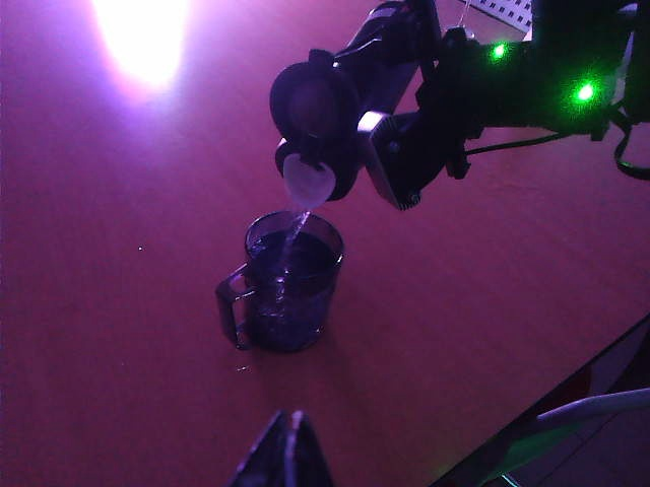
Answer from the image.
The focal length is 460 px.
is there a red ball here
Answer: No
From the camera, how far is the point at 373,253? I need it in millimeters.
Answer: 512
